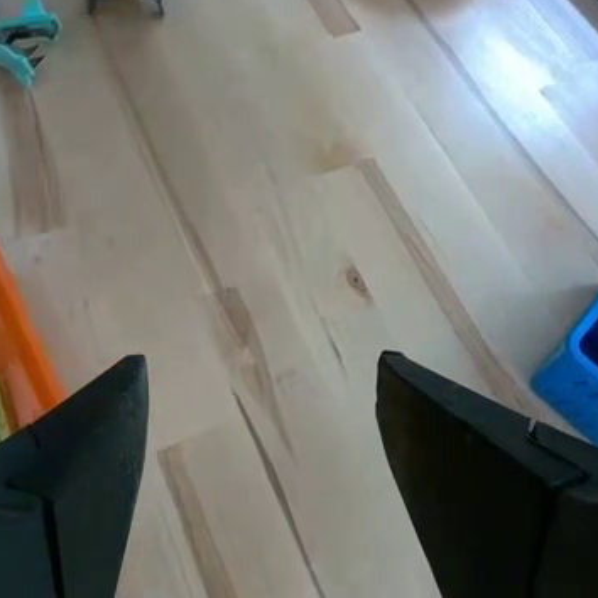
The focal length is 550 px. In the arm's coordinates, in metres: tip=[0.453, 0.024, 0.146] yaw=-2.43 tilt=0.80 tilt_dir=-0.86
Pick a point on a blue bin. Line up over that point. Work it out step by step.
Blue bin: at (578, 387)
Spot straight below the gripper: (245, 481)
Gap right in the image ≈ 0.146 m
Gap up in the image ≈ 0.036 m
Image right, in the arm's axes = (cos(yaw), sin(yaw)) = (cos(-2.43), sin(-2.43)) = (-0.757, -0.653)
Image up, in the arm's axes = (-sin(yaw), cos(yaw)) = (0.653, -0.757)
Move = gap right × image right + gap up × image up = 0.146 × (-0.757, -0.653) + 0.036 × (0.653, -0.757) = (-0.087, -0.123) m
Goal = tip + move = (0.453, 0.024) + (-0.087, -0.123) = (0.366, -0.099) m
Distance to move = √((-0.087)² + (-0.123)²) = 0.151 m
Lined up to begin with (within 0.02 m)? 0.151 ≥ 0.02, so no
